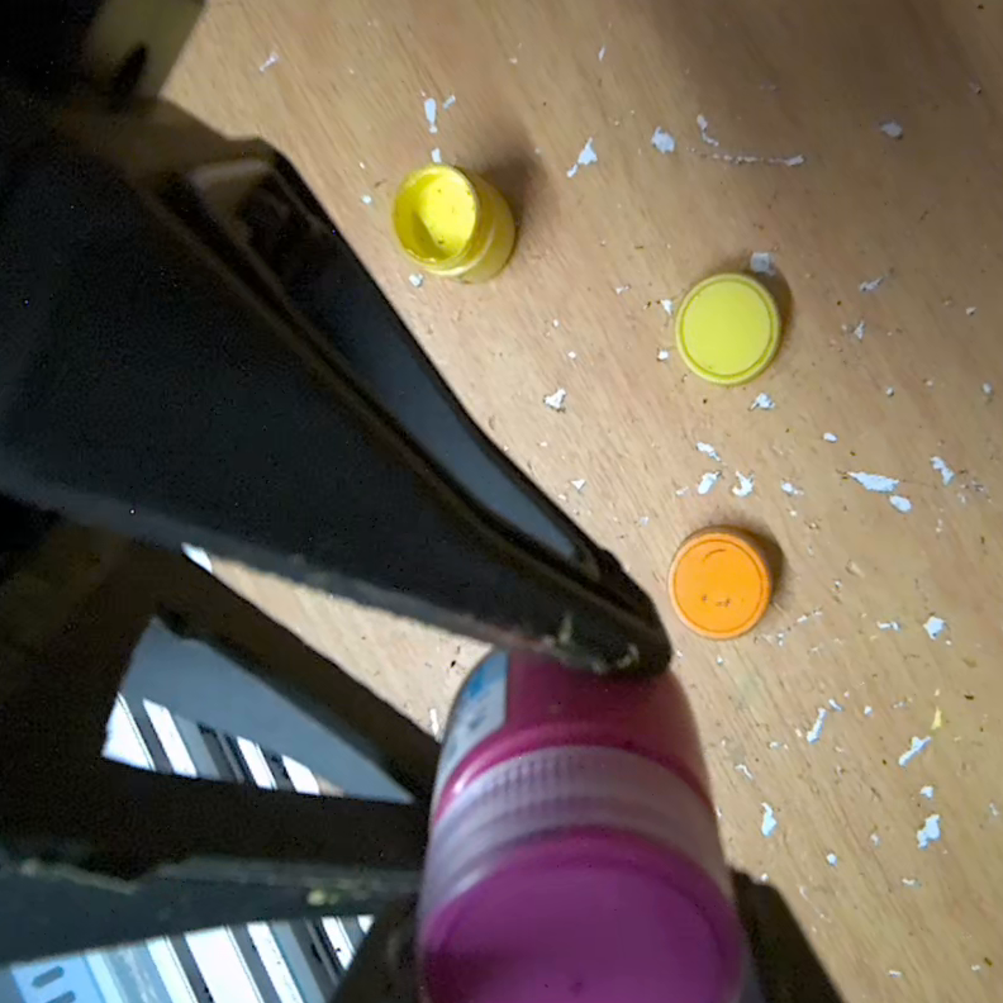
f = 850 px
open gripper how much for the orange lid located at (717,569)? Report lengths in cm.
Around 3.2 centimetres.
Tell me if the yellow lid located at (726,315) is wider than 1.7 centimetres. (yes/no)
Yes.
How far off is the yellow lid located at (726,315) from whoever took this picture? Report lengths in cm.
Around 26.5 centimetres.
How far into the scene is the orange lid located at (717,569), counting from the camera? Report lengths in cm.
Around 27.1 centimetres.
